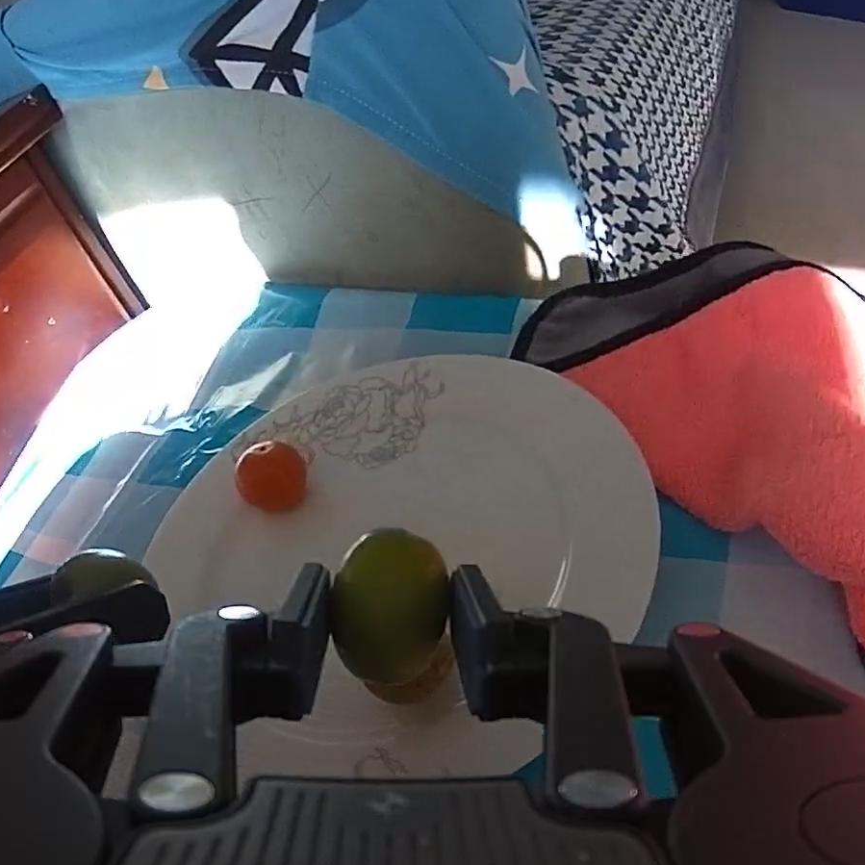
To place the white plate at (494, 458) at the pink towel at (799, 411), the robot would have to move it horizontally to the right in the image.
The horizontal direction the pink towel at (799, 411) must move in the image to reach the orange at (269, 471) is left.
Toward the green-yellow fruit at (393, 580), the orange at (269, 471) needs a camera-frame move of 4.9 centimetres right, 0.8 centimetres down and 15.5 centimetres back.
